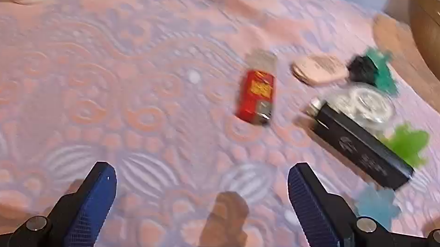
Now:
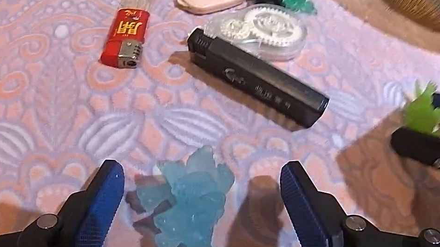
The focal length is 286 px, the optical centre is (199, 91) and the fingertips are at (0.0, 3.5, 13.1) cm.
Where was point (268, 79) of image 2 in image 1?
[374, 149]
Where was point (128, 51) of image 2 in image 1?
[263, 111]
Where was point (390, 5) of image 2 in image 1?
out of view
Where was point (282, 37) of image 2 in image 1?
[379, 114]
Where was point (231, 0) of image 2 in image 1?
[337, 76]
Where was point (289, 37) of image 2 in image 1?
[384, 115]
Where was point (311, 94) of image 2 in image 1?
[403, 165]
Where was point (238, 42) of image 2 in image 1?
[350, 115]
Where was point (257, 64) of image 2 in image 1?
[365, 136]
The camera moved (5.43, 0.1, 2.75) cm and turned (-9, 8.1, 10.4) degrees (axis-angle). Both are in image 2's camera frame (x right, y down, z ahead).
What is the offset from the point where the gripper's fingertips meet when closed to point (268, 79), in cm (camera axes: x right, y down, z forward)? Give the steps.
Match in image 1: (374, 149)
Lens distortion: too large to triangulate
Depth by eye ~ 14.0 cm
Right of the camera = (x - centre x) * depth / focal length = (268 - 199) * 14.0 / 286 = 3.4 cm
Down from the camera = (y - centre y) * depth / focal length = (79 - 91) * 14.0 / 286 = -0.6 cm
Offset = (right, down, depth) - fingertips = (3.4, -0.6, 14.0) - (0.0, 3.5, 13.1) = (3.4, -4.1, 0.9) cm
Between the fingers? no
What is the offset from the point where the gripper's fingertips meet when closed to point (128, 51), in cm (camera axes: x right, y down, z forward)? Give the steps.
Match in image 1: (263, 111)
Lens distortion: small
With the camera's turn undone = (263, 111) rotated by (9, -8.1, -10.4) degrees = (220, 58)
Disparity in x = 220 - 128 = 92 px
Pixels from centre = 220 - 199 = 21 px
Depth = (focal length * move right - pixels from centre * move ahead) / disparity = (286 * 5.43 - 21 * 2.75) / 92 = (1552.98 - 57.75) / 92 = 1495.23 / 92 = 16.3 cm
Right of the camera = (x - centre x) * depth / focal length = (128 - 199) * 16.3 / 286 = -4.0 cm
Down from the camera = (y - centre y) * depth / focal length = (51 - 91) * 16.3 / 286 = -2.3 cm
Offset = (right, down, depth) - fingertips = (-4.0, -2.3, 16.3) - (0.0, 3.5, 13.1) = (-4.0, -5.8, 3.2) cm
Between the fingers? no
